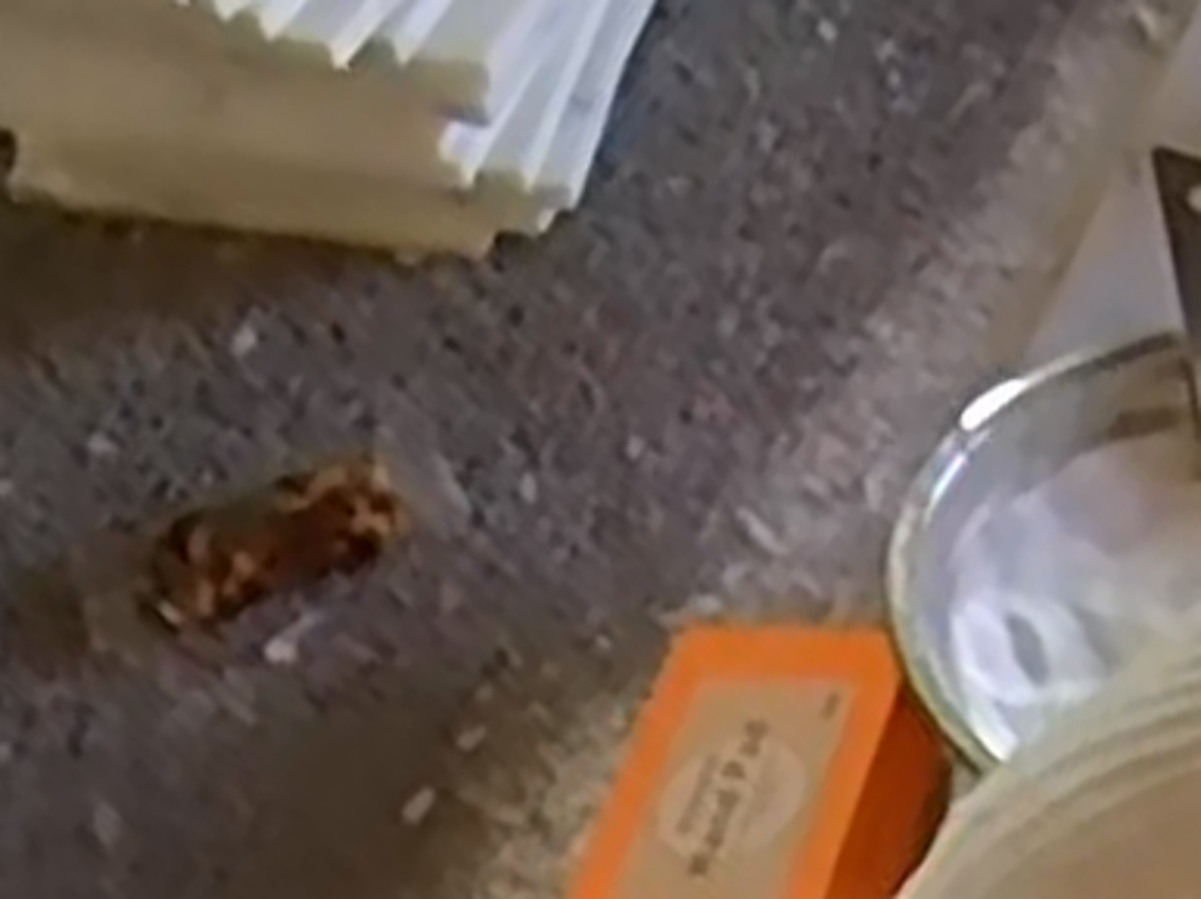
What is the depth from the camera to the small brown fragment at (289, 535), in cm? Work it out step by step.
Edges: (138, 599), (400, 490)
Actual span across the line of sight ≈ 7.3 cm
Span in pixels = √((400 − 138)² + (599 − 490)²) = 284 px
Focal length ≈ 2460 px
Depth = focal length × actual span / span in pixels = 2460 × 7.3 / 284 = 63.2 cm
